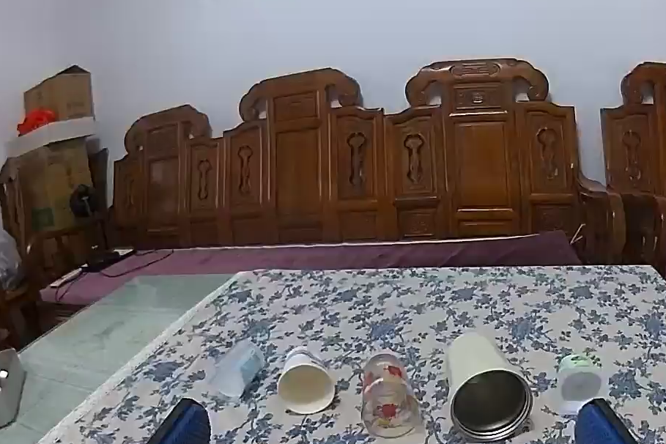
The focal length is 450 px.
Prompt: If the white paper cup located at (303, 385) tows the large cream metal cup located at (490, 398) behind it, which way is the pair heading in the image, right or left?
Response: left

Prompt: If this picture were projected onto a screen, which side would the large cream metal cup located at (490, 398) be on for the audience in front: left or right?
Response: right

